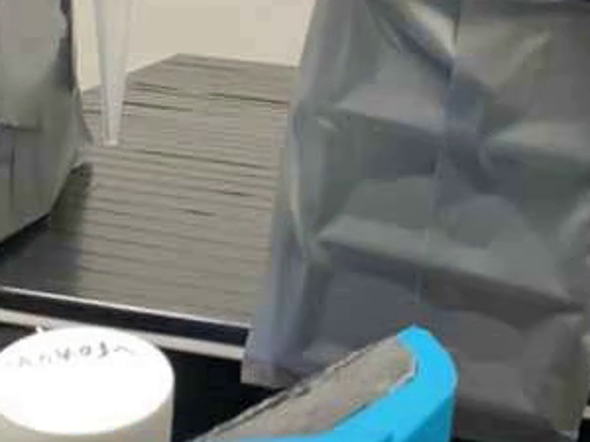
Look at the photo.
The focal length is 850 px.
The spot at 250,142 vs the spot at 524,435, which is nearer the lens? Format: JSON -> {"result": "spot at 524,435"}
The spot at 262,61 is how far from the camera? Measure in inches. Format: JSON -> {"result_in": 31.5}
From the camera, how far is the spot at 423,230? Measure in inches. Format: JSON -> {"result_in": 8.7}
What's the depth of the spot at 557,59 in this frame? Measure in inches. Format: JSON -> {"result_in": 7.8}
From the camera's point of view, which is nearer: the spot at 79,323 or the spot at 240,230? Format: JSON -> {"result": "spot at 79,323"}
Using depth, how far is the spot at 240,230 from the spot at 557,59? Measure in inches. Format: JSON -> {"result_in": 7.3}
